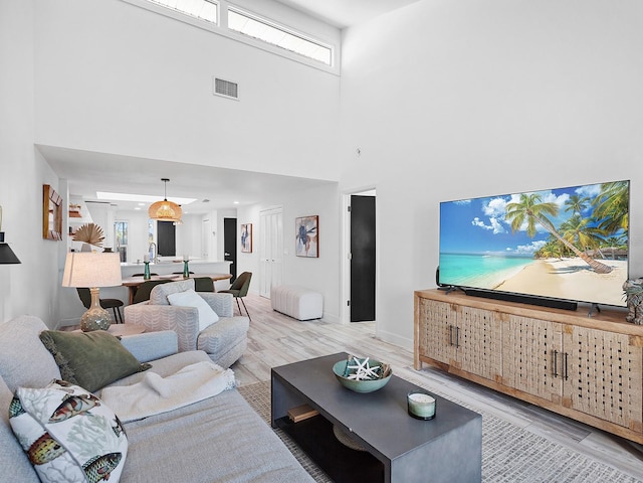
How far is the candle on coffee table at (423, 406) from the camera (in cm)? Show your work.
Edges: (407, 405), (436, 405)
Physical size ≈ 13.8 cm
Size in the image = 436 − 407 = 29 px
Focal length ≈ 350 px
Depth = focal length × physical size ÷ size in the image = 350 × 13.8 ÷ 29 = 166.6 cm
